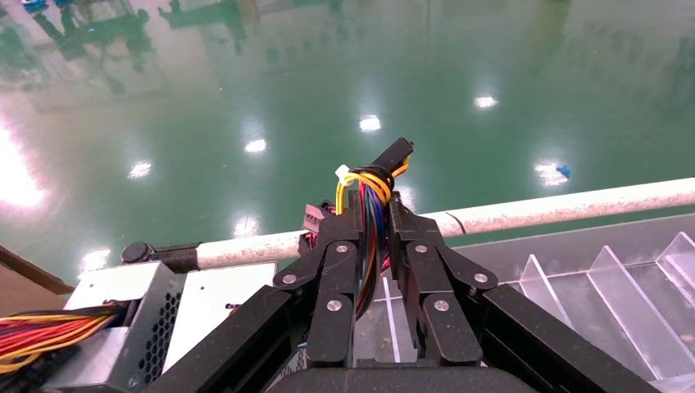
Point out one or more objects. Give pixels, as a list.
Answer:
- perforated silver case (156, 311)

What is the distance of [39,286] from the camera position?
0.331 m
